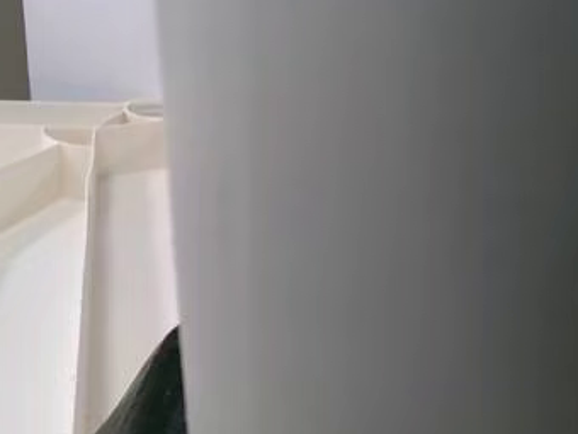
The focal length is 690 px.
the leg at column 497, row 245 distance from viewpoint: 4.5 cm.
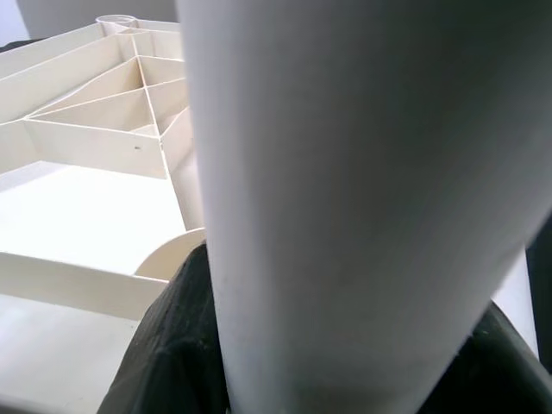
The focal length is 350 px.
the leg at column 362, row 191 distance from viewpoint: 4.4 cm.
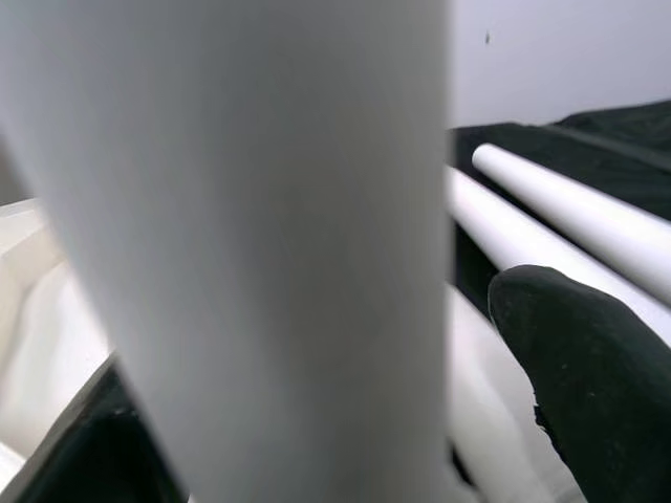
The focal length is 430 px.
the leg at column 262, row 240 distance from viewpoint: 5.5 cm.
